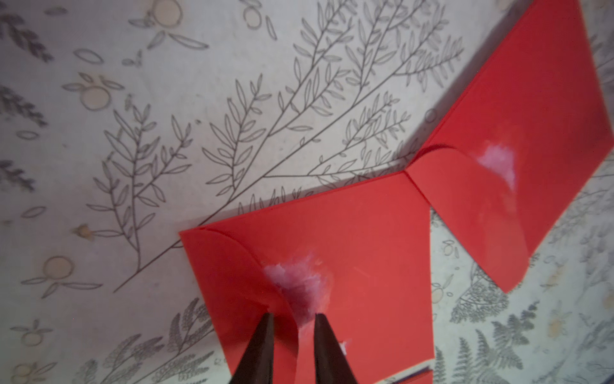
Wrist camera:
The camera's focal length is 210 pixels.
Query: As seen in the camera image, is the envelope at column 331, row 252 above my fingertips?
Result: Yes.
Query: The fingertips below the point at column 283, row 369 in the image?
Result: No.
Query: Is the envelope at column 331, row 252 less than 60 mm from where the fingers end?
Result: Yes.
